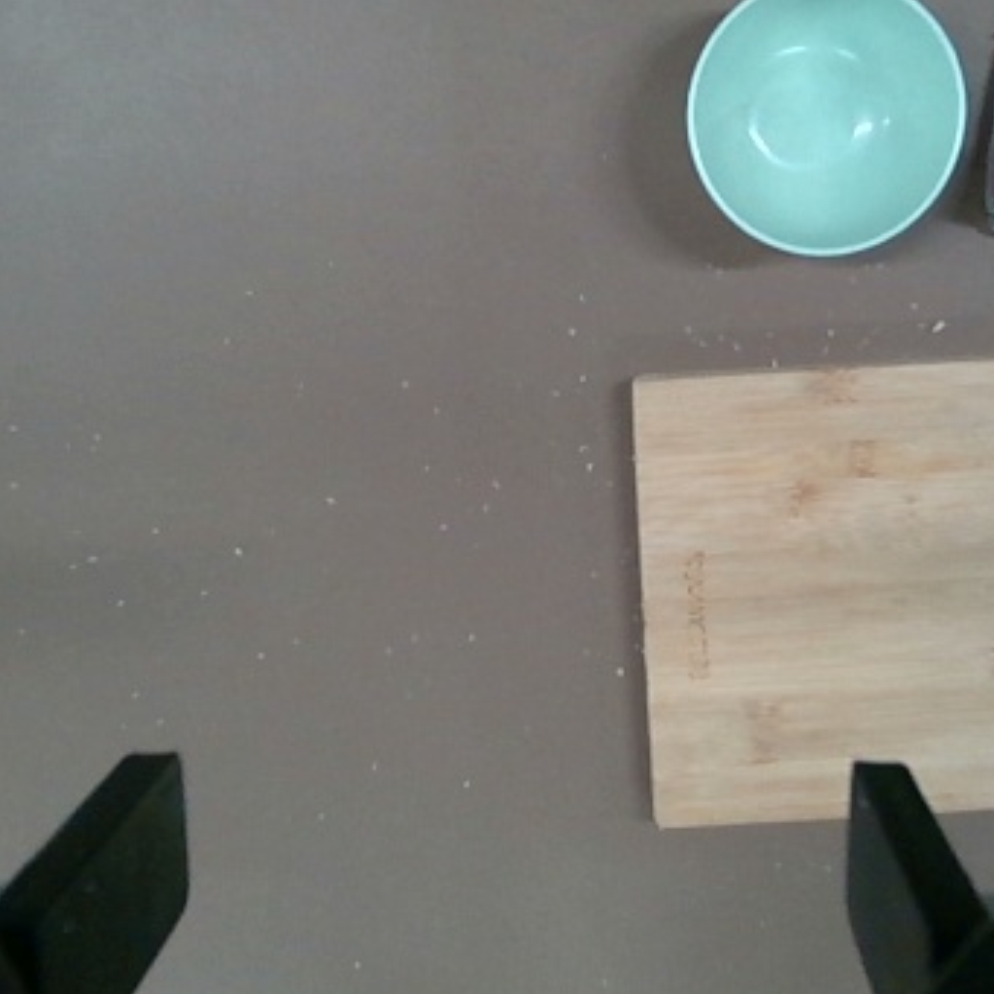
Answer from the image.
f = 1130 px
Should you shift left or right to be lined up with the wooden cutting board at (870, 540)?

Confirmed: right.

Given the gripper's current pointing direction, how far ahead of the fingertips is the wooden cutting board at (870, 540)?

I'd say 385 millimetres.

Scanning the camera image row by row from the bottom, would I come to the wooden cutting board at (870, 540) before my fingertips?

No.

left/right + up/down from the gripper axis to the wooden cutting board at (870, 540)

Move the gripper 146 millimetres to the right and 65 millimetres down.

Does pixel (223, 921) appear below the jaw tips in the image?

Yes.

